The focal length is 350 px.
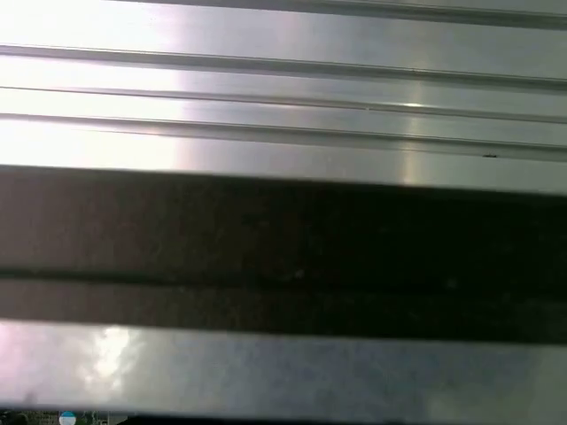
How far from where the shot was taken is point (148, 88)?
0.201m

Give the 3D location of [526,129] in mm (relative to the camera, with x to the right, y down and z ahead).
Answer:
(145, -51, 206)

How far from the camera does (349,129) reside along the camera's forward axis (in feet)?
0.684

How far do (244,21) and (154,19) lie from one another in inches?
2.05

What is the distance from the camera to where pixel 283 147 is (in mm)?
208

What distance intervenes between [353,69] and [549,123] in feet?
0.401

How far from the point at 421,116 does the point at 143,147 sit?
16.6 centimetres

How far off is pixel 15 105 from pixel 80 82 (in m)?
0.040

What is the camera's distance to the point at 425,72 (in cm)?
20.1

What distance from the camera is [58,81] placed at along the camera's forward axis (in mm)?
201

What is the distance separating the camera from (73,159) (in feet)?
0.667

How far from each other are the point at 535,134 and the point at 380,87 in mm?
97

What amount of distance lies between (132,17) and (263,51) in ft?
0.256

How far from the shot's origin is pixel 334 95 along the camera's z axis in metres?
0.203

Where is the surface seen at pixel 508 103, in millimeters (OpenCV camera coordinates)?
(133, -66, 204)

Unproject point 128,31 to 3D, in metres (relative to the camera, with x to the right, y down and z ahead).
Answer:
(-0.088, -0.106, 0.200)

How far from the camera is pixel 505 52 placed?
20.2 cm

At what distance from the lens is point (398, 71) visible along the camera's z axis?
0.201 meters
